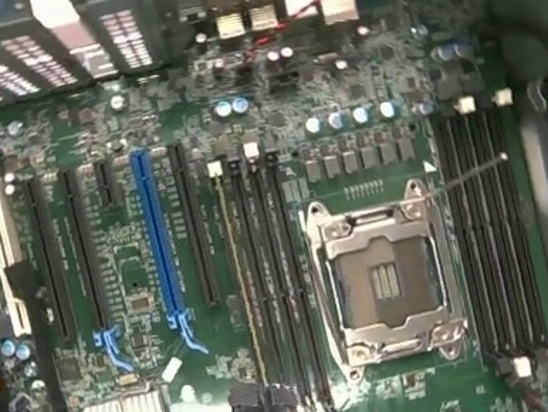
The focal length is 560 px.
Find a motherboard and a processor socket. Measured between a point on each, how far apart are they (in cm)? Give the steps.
Motherboard: at (297, 212), depth ≈ 31.2 cm
Processor socket: at (382, 270), depth ≈ 31.0 cm
Gap in the image plane ≈ 5.7 cm
Depth gap = 31.2 - 31.0 = 0.2 cm
Total distance = sqrt(gap in the image plane^2 + depth gap^2) = sqrt(5.7^2 + 0.2^2) = 5.7 cm
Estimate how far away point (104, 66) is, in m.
0.28
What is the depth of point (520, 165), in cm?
31.1
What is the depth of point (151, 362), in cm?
31.5
